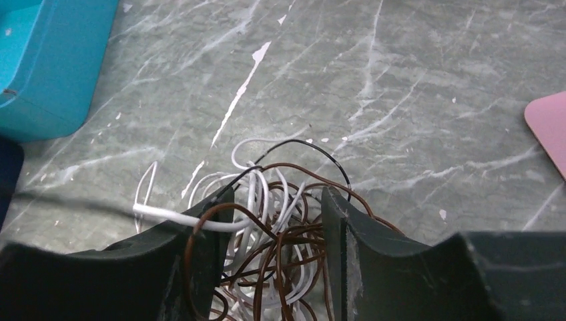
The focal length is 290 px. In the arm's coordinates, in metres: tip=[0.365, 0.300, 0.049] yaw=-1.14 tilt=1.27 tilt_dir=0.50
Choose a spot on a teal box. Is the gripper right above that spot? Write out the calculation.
Teal box: at (53, 30)
Spot straight below the gripper: (287, 205)
Offset right in the image ≈ -0.191 m
Offset up in the image ≈ 0.149 m
Image right, in the arm's axes = (cos(yaw), sin(yaw)) = (cos(-1.14), sin(-1.14)) = (0.418, -0.909)
Image up, in the arm's axes = (-sin(yaw), cos(yaw)) = (0.909, 0.418)
Move = offset right × image right + offset up × image up = -0.191 × (0.418, -0.909) + 0.149 × (0.909, 0.418) = (0.056, 0.236) m
Goal = tip + move = (0.365, 0.300) + (0.056, 0.236) = (0.421, 0.536) m
Length of the move = √(0.056² + 0.236²) = 0.243 m
Lined up (within 0.02 m)? 0.243 ≥ 0.02, so no
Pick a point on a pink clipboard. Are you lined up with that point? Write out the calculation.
Pink clipboard: at (545, 112)
Spot straight below the gripper: (287, 205)
Offset right in the image ≈ 0.152 m
Offset up in the image ≈ 0.051 m
Image right, in the arm's axes = (cos(yaw), sin(yaw)) = (cos(-1.14), sin(-1.14)) = (0.418, -0.909)
Image up, in the arm's axes = (-sin(yaw), cos(yaw)) = (0.909, 0.418)
Move = offset right × image right + offset up × image up = 0.152 × (0.418, -0.909) + 0.051 × (0.909, 0.418) = (0.110, -0.117) m
Goal = tip + move = (0.365, 0.300) + (0.110, -0.117) = (0.475, 0.183) m
Length of the move = √(0.110² + (-0.117)²) = 0.161 m
Lined up (within 0.02 m)? 0.161 ≥ 0.02, so no
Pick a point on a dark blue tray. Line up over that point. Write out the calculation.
Dark blue tray: at (11, 150)
Spot straight below the gripper: (287, 205)
Offset right in the image ≈ -0.253 m
Offset up in the image ≈ 0.065 m
Image right, in the arm's axes = (cos(yaw), sin(yaw)) = (cos(-1.14), sin(-1.14)) = (0.418, -0.909)
Image up, in the arm's axes = (-sin(yaw), cos(yaw)) = (0.909, 0.418)
Move = offset right × image right + offset up × image up = -0.253 × (0.418, -0.909) + 0.065 × (0.909, 0.418) = (-0.047, 0.257) m
Goal = tip + move = (0.365, 0.300) + (-0.047, 0.257) = (0.318, 0.557) m
Length of the move = √((-0.047)² + 0.257²) = 0.261 m
Lined up before moving (within 0.02 m)? 0.261 ≥ 0.02, so no
